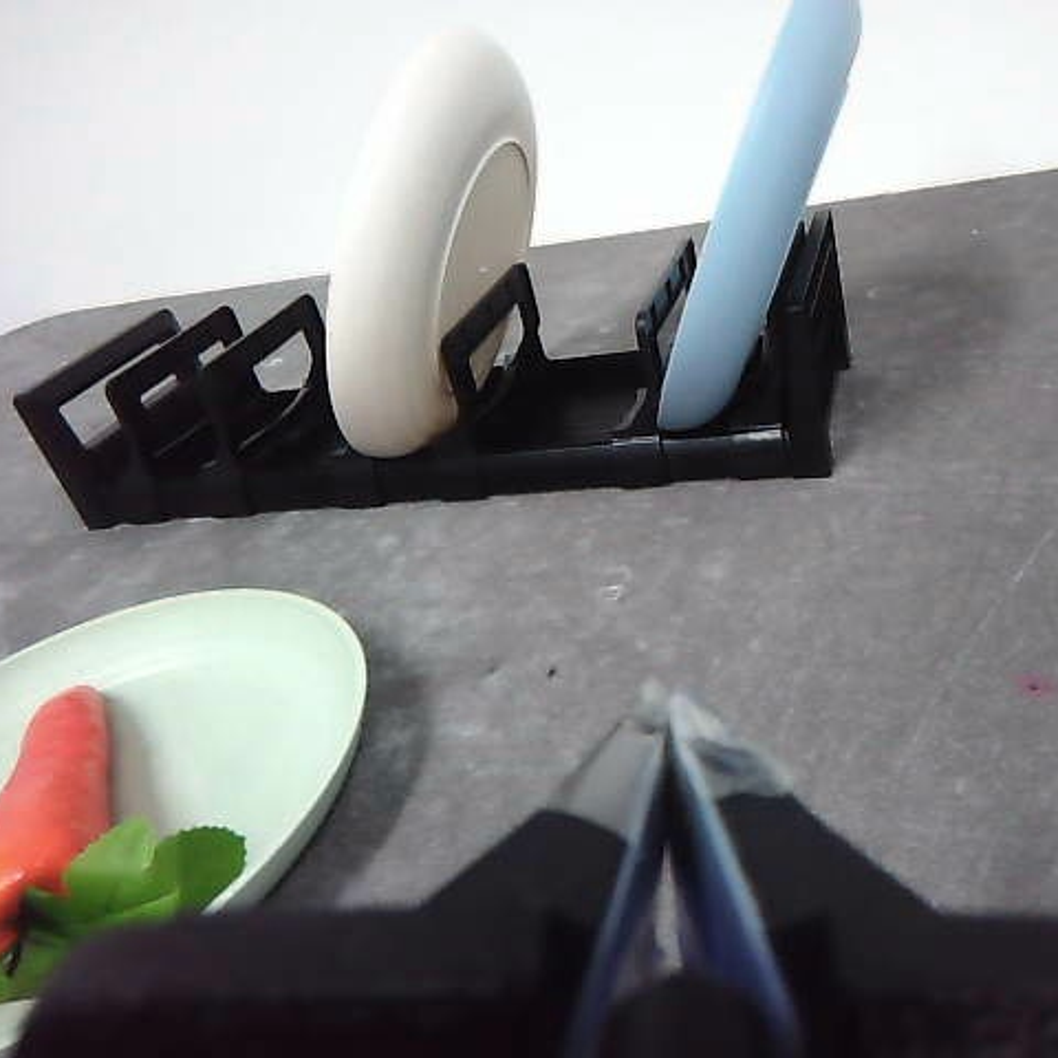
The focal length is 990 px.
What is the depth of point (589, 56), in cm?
71.8
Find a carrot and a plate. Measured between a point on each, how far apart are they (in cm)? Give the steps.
Carrot: pixel (47, 814), depth ≈ 28.5 cm
Plate: pixel (439, 203), depth ≈ 38.9 cm
Difference in the image plane ≈ 22.6 cm
Depth difference = 38.9 − 28.5 = 10.4 cm
Distance = √(difference in the image plane² + depth difference²) = √(22.6² + 10.4²) = 24.9 cm
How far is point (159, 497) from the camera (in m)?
0.515
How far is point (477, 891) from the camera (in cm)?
8.1
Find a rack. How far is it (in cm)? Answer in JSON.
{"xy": [203, 441], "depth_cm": 53.9}
